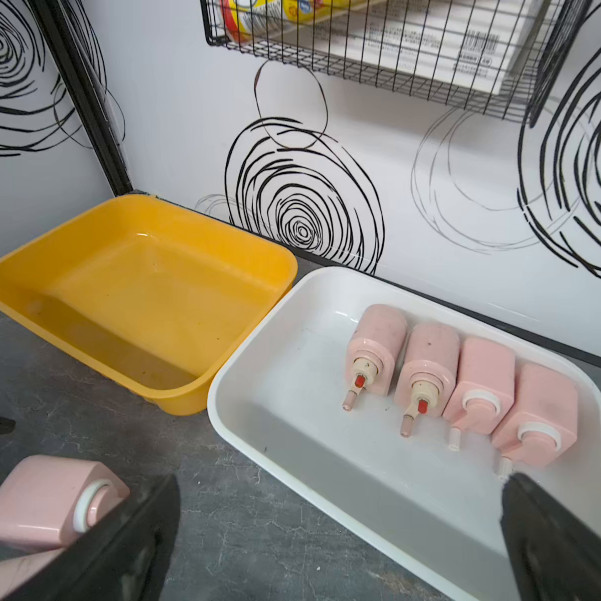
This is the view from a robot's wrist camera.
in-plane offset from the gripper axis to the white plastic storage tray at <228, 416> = Left 11 cm and down 16 cm
